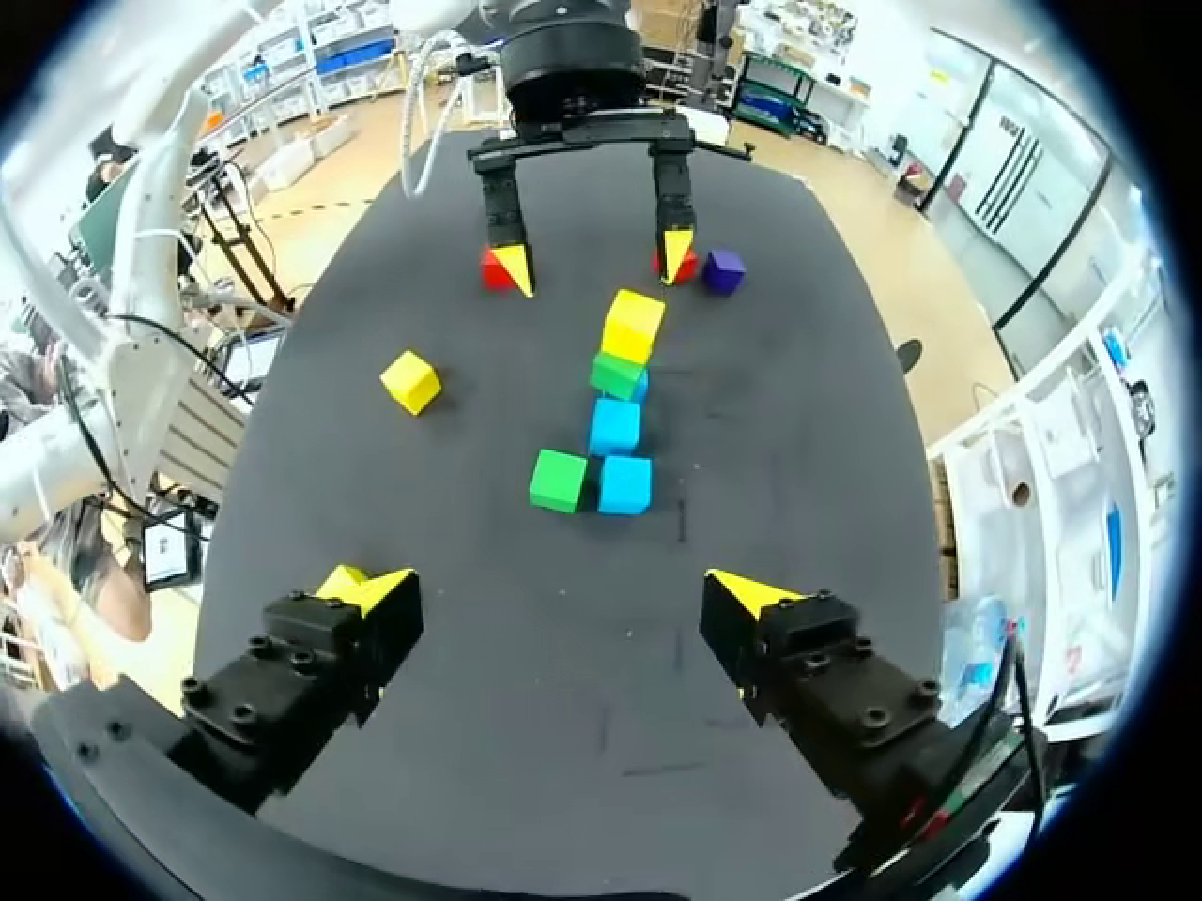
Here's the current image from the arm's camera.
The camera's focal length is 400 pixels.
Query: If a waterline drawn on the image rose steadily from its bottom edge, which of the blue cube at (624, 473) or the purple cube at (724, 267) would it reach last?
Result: The purple cube
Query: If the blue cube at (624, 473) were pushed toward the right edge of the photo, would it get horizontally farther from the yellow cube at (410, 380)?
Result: Yes
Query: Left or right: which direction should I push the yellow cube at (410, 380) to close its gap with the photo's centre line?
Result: Right
